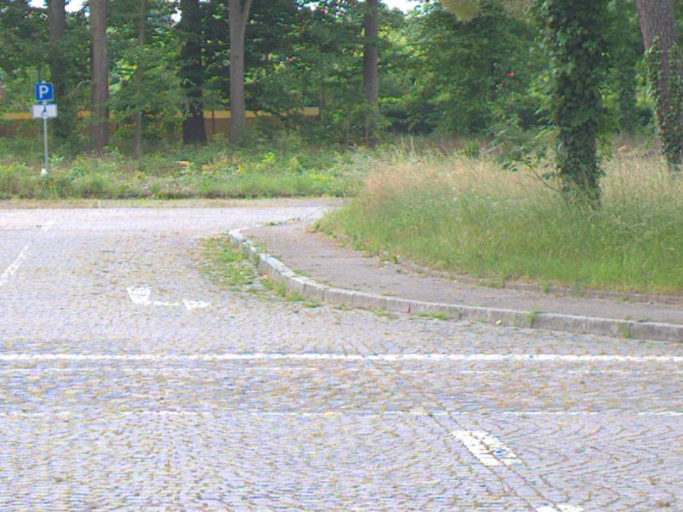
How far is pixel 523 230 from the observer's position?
29.3 m

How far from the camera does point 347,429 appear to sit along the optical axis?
14737 mm

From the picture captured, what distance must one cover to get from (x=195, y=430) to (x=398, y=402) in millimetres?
2219

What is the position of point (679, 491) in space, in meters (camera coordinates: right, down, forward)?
(1.41, 0.98, 12.32)

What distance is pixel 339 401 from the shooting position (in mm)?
16441

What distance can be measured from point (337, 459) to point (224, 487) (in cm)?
132

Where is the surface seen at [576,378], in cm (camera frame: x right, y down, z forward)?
(146, 75, 1826)

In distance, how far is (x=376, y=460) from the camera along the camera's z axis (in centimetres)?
1341

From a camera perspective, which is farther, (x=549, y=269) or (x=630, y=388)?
(x=549, y=269)

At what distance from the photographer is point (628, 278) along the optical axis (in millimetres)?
25868

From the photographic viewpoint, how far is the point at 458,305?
2554cm

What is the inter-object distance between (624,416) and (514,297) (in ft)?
33.6

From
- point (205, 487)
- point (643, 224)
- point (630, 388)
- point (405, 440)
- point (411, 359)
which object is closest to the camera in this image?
point (205, 487)

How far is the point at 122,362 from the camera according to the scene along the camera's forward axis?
19.0m

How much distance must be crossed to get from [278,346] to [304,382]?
3226 millimetres

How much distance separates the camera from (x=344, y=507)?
11.7m

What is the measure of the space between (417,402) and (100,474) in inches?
155

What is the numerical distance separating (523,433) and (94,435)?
2130 millimetres

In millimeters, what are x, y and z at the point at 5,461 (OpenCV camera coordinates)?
(-1518, 922, 13167)

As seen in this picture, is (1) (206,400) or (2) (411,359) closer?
(1) (206,400)

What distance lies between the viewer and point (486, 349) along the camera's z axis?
20501 millimetres

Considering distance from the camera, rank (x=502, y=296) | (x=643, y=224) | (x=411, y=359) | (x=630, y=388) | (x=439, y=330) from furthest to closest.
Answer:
(x=643, y=224) > (x=502, y=296) > (x=439, y=330) > (x=411, y=359) > (x=630, y=388)
